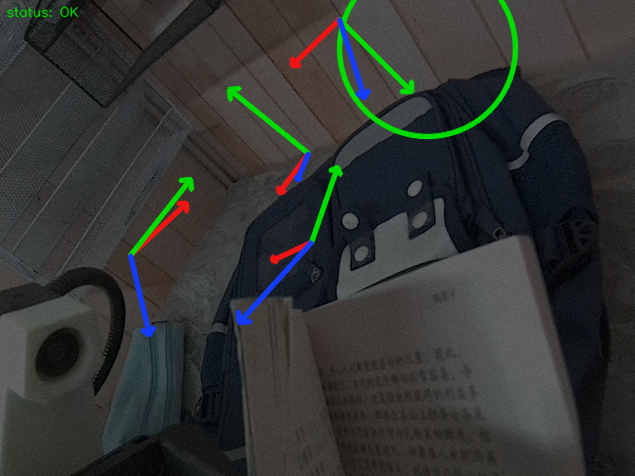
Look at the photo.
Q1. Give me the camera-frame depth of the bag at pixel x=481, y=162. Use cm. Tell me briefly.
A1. The bag at pixel x=481, y=162 sits 41.0 cm from the camera.

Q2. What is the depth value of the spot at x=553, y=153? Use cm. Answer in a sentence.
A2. The spot at x=553, y=153 appears at a camera distance of 36.4 cm.

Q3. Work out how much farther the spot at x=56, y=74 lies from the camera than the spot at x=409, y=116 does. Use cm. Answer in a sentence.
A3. Seen from the camera, the spot at x=56, y=74 lies further off than the spot at x=409, y=116 by about 22.4 cm.

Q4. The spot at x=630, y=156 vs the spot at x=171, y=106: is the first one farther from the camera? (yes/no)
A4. no

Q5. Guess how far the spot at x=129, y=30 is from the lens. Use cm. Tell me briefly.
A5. The spot at x=129, y=30 is at a depth of 79.0 cm.

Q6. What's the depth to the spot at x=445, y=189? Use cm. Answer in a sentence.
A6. Looking through the camera, the spot at x=445, y=189 is about 40.8 cm away.

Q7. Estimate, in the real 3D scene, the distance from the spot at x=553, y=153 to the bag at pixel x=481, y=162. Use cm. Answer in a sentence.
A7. The distance from the spot at x=553, y=153 to the bag at pixel x=481, y=162 is 5.7 cm.

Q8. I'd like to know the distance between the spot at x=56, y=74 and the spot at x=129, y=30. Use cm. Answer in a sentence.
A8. The direct distance between the spot at x=56, y=74 and the spot at x=129, y=30 works out to 14.2 cm.

